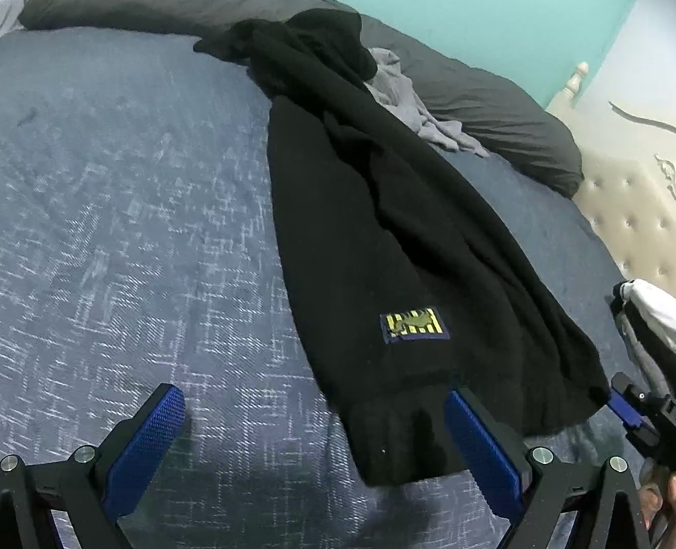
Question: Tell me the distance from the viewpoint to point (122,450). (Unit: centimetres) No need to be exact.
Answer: 6

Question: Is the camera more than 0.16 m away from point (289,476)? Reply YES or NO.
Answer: NO

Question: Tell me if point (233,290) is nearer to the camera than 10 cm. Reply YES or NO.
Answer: NO

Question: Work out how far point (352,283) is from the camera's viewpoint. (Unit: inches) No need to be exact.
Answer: 8

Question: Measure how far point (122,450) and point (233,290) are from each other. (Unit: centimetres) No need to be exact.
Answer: 12

